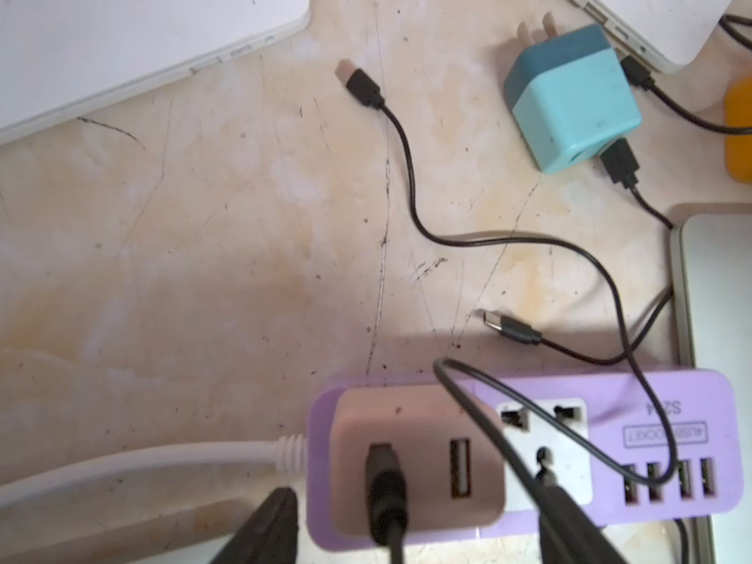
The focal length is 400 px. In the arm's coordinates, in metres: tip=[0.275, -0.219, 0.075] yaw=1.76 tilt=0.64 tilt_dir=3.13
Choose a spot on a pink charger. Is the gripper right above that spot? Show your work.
Pink charger: at (416, 468)
Where the gripper would land: (413, 508)
Offset right in the image ≈ -0.001 m
Offset up in the image ≈ 0.011 m
Image right, in the arm's axes = (cos(yaw), sin(yaw)) = (cos(1.76), sin(1.76)) = (-0.188, 0.982)
Image up, in the arm's axes = (-sin(yaw), cos(yaw)) = (-0.982, -0.188)
Move = offset right × image right + offset up × image up = -0.001 × (-0.188, 0.982) + 0.011 × (-0.982, -0.188) = (-0.011, -0.003) m
Goal = tip + move = (0.275, -0.219) + (-0.011, -0.003) = (0.264, -0.222) m
Length of the move = √((-0.011)² + (-0.003)²) = 0.011 m
Lined up (within 0.02 m)? 0.011 < 0.02, so yes
